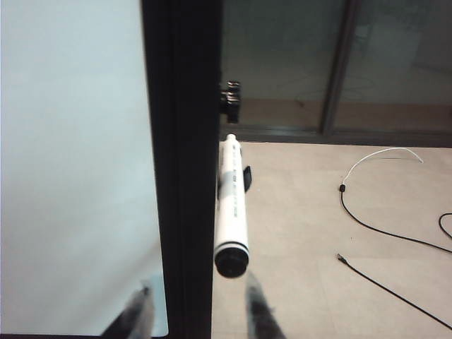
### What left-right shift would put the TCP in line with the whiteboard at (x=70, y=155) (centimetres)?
8.2 cm left

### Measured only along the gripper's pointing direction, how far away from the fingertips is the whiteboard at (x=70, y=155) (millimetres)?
94 mm

